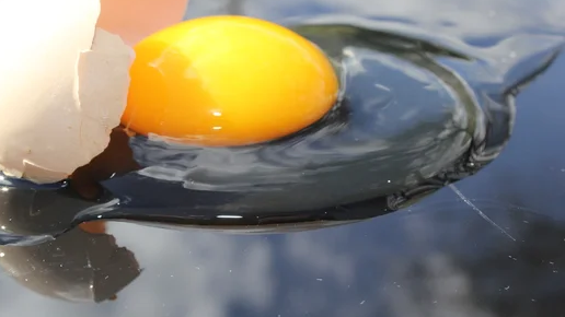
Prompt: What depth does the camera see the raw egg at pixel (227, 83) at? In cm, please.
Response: The raw egg at pixel (227, 83) sits about 22.5 cm away.

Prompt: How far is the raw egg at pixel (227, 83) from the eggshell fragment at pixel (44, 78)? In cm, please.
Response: roughly 4.1 cm

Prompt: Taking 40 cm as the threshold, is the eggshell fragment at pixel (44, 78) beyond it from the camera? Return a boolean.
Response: False

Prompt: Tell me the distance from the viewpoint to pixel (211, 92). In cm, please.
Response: It's about 22.4 cm away.

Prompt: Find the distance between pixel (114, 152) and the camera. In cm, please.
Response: About 22.8 cm.

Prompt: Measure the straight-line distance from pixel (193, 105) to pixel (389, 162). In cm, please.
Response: Best guess: 4.1 cm.

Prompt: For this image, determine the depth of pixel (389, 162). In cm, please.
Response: About 22.5 cm from the camera.

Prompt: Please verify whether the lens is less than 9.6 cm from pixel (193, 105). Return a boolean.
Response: False

